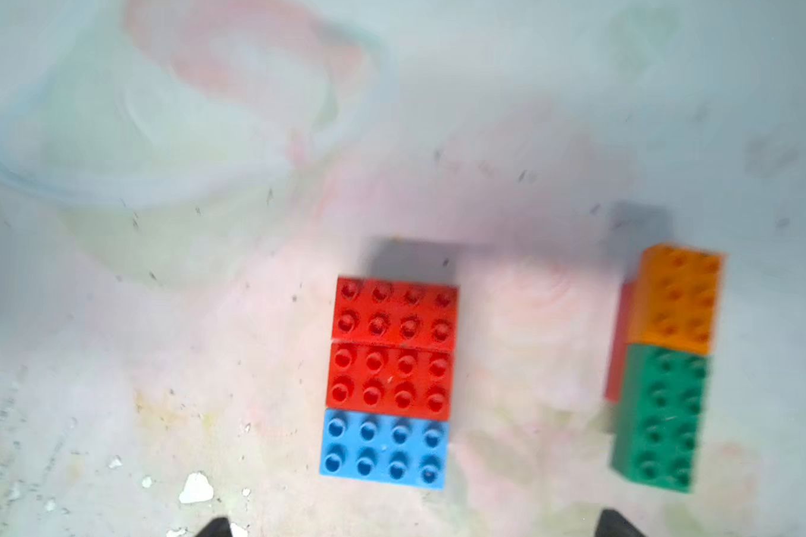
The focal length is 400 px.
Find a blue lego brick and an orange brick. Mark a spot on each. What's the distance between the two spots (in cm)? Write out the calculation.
Blue lego brick: at (377, 448), depth ~ 20.3 cm
Orange brick: at (679, 275), depth ~ 20.0 cm
Gap in the image plane ~ 17.1 cm
Depth gap = 20.3 - 20.0 = 0.3 cm
Distance = sqrt(gap in the image plane**2 + depth gap**2) = sqrt(17.1**2 + 0.3**2) = 17.1 cm
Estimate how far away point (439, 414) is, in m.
0.201
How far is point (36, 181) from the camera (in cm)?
26.9
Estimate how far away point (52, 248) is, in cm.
26.5
